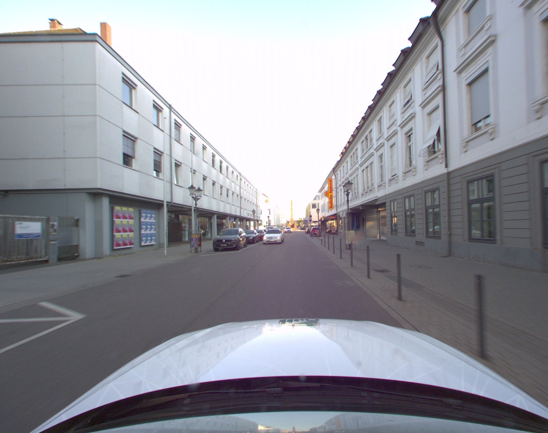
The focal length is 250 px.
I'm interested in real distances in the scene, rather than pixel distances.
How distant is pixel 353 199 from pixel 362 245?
1208 cm

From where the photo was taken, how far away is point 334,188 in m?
45.1

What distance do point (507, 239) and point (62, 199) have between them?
1992 cm

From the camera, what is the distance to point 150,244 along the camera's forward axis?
63.9ft

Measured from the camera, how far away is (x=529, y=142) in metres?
6.82

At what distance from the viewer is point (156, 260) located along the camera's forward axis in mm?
13085

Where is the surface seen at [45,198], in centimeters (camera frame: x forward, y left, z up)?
(1423, 1180, 89)

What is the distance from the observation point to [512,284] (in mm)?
5471

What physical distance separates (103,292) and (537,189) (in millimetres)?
12199

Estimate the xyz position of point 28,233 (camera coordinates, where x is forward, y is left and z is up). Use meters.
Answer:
(11.52, 10.24, -0.72)

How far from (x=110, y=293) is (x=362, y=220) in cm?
3134

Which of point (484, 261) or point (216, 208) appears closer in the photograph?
point (484, 261)

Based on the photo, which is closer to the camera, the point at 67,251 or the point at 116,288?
the point at 116,288

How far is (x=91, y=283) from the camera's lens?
26.6 feet

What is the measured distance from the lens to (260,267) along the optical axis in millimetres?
9387

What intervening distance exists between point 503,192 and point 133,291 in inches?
458

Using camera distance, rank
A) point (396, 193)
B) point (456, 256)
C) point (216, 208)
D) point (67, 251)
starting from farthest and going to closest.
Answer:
point (216, 208)
point (396, 193)
point (67, 251)
point (456, 256)

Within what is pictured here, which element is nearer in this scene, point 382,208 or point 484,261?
point 484,261

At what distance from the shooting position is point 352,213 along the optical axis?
33870 mm

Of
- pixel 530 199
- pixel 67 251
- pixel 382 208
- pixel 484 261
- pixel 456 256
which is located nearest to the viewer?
pixel 530 199

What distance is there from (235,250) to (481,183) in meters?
14.0

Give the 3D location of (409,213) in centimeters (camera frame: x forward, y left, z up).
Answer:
(1524, -871, 18)

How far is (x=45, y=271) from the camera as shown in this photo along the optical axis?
1026 centimetres
